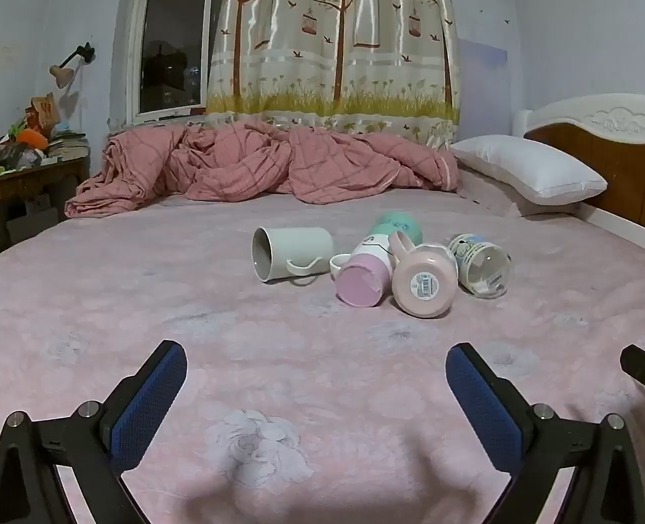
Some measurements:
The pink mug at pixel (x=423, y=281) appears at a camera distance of 357 millimetres.
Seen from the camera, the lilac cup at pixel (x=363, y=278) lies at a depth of 387 millimetres.
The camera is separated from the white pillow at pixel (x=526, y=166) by 830 millimetres.
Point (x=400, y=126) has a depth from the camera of 1300 millimetres.
